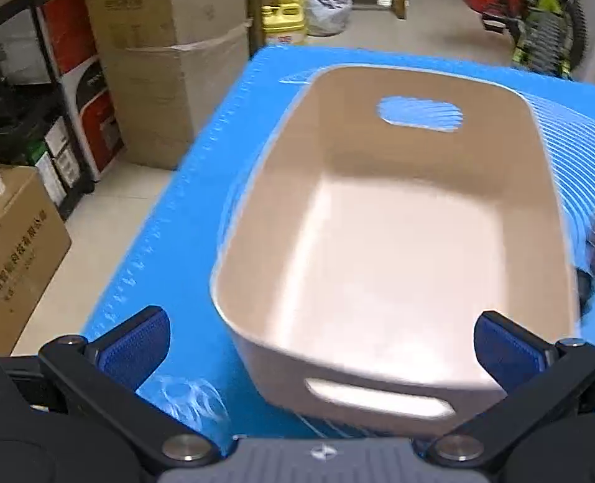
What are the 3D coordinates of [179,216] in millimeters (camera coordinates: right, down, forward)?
(-118, -24, 454)

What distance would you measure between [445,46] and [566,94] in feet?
4.131

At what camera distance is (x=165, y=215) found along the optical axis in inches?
17.93

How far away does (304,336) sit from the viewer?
1.165 feet

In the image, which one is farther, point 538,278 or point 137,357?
point 538,278

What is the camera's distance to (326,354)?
0.344m

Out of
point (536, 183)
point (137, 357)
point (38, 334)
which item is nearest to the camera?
point (137, 357)

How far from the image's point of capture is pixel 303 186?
0.420 m

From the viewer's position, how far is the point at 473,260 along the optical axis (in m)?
0.394

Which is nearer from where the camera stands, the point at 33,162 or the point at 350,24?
the point at 33,162

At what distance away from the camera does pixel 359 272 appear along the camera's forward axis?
39.4 cm

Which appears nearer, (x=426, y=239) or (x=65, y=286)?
(x=426, y=239)

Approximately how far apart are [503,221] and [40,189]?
92.0 centimetres

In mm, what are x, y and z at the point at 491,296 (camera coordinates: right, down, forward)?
(162, 49, 367)

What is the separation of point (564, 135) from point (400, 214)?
280 mm

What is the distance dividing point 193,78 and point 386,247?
803mm

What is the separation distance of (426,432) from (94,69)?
3.693 ft

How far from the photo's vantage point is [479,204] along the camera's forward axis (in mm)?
440

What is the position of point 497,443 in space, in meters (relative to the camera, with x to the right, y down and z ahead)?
(0.029, 0.031, 0.060)

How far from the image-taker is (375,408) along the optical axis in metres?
0.256

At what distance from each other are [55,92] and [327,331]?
0.952 meters

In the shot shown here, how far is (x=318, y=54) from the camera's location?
68.0 centimetres

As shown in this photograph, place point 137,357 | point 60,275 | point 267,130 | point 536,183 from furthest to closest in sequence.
point 60,275
point 267,130
point 536,183
point 137,357
